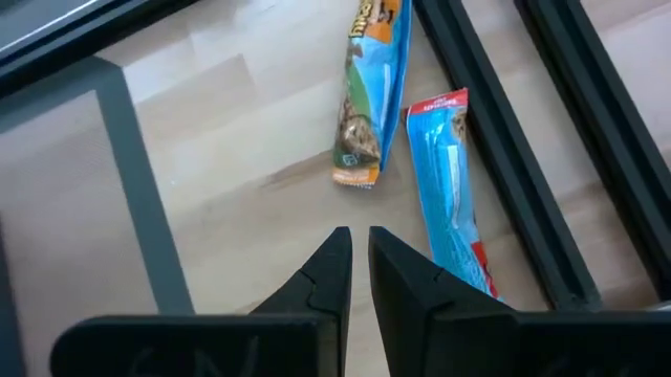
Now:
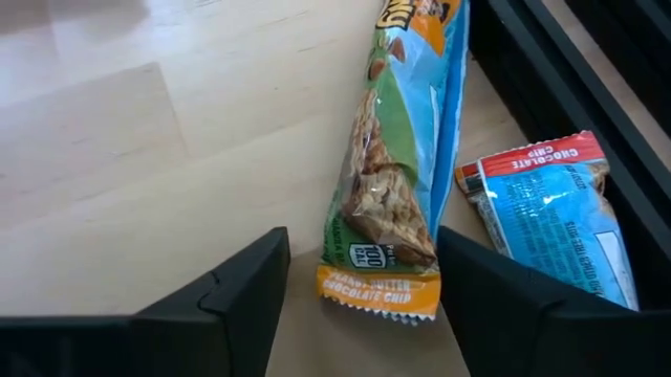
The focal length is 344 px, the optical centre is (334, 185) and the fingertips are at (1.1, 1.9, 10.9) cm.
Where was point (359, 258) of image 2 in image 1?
[346, 161]
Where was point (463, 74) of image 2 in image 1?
[408, 52]
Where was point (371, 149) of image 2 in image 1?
[347, 108]
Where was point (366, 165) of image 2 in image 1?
[345, 117]
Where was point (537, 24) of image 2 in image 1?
[453, 18]
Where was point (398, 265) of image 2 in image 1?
[362, 162]
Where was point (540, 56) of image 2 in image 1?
[450, 40]
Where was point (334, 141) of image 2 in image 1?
[337, 93]
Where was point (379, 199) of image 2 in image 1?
[352, 133]
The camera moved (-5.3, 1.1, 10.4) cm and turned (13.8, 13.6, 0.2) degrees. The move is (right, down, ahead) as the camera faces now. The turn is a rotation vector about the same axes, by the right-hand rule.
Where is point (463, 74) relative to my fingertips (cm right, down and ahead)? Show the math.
Match in image 1: (408, 52)
Lens distortion: small
Corrected for the turn = (408, 52) rotated by (-13.8, -13.6, -0.2) degrees = (323, 143)
Shift in x = 323 - 463 = -140 px
Pixels from centre = 323 - 334 = -11 px
Depth = (focal length × move right - pixels from centre × move ahead) / shift = (344 × (-5.3) - (-11) × 10.4) / (-140) = (-1823.2 - (-114.4)) / (-140) = -1708.8 / (-140) = 12.2 cm
Right of the camera = (x - centre x) × depth / focal length = (463 - 334) × 12.2 / 344 = 4.6 cm
Down from the camera = (y - centre y) × depth / focal length = (74 - 185) × 12.2 / 344 = -3.9 cm
From the fingertips = (right, down, depth) - fingertips = (4.6, -3.9, 12.2) - (1.1, 1.9, 10.9) = (3.5, -5.8, 1.3) cm
Between the fingers? no
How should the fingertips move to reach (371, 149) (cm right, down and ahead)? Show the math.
Match in image 1: (347, 108)
Lens distortion: small
Corrected for the turn = (347, 108) rotated by (-13.8, -13.6, -0.2) degrees = (265, 192)
Shift in x = 265 - 371 = -106 px
Pixels from centre = 265 - 334 = -69 px
Depth = (focal length × move right - pixels from centre × move ahead) / shift = (344 × (-5.3) - (-69) × 10.4) / (-106) = (-1823.2 - (-717.6)) / (-106) = -1105.6 / (-106) = 10.4 cm
Right of the camera = (x - centre x) × depth / focal length = (371 - 334) × 10.4 / 344 = 1.1 cm
Down from the camera = (y - centre y) × depth / focal length = (149 - 185) × 10.4 / 344 = -1.1 cm
From the fingertips = (right, down, depth) - fingertips = (1.1, -1.1, 10.4) - (1.1, 1.9, 10.9) = (0.0, -3.0, -0.5) cm
Between the fingers? no
